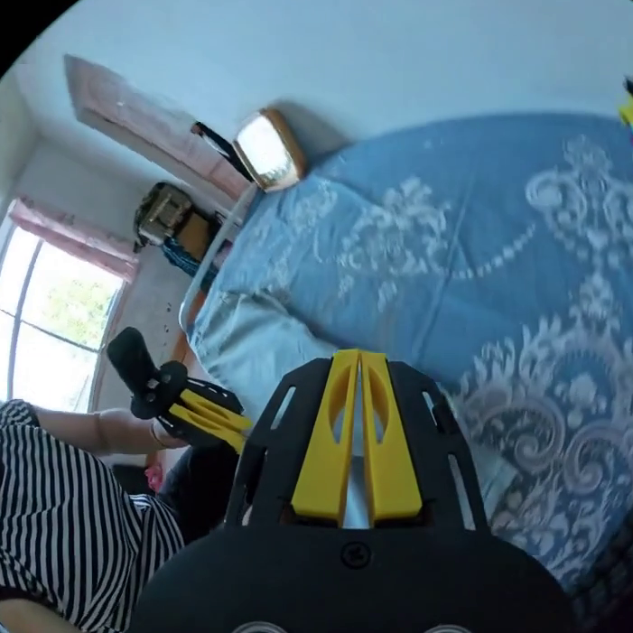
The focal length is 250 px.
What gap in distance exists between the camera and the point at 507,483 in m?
0.195

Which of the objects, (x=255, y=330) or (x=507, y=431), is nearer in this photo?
(x=507, y=431)

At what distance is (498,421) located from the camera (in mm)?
244

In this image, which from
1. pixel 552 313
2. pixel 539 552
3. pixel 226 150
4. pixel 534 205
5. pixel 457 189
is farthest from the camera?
pixel 226 150

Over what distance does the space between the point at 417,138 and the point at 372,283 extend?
534mm

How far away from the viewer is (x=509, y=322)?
28.7cm

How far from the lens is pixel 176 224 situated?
8.264 feet

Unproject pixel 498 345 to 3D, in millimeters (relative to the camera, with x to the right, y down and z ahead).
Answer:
(247, 32, 287)

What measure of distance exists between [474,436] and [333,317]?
14.67 inches

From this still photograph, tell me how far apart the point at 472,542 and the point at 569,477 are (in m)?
0.300

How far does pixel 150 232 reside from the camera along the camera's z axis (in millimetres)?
2443

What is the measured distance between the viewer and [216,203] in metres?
2.449

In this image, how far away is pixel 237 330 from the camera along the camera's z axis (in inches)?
32.33

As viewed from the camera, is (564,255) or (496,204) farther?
(496,204)

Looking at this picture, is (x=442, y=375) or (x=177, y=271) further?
(x=177, y=271)

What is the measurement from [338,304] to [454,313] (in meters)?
0.266

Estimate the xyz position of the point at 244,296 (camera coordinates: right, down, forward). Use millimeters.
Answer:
(-244, -71, 850)

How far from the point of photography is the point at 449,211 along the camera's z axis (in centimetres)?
45.4

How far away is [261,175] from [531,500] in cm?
162.7

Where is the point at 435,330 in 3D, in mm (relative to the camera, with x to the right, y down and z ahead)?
(186, 19, 368)

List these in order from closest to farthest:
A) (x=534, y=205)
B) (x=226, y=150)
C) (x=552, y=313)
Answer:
(x=552, y=313) < (x=534, y=205) < (x=226, y=150)

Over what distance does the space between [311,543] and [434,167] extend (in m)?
0.718

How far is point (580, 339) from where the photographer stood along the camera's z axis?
205mm
